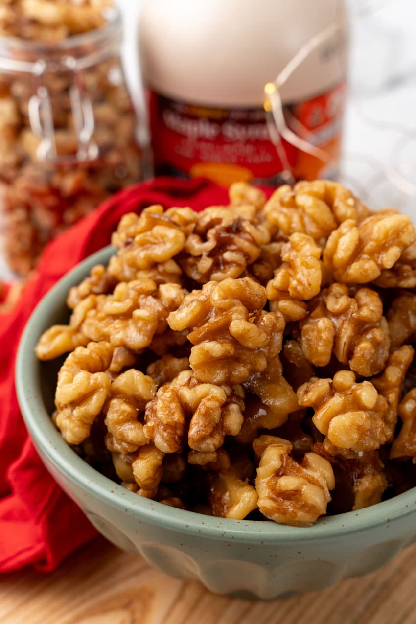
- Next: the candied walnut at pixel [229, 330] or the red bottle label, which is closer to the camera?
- the candied walnut
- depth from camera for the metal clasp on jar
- 49.9 cm
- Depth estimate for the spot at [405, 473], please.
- 35.0 cm
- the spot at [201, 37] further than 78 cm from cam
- no
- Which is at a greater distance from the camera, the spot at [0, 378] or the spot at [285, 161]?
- the spot at [285, 161]
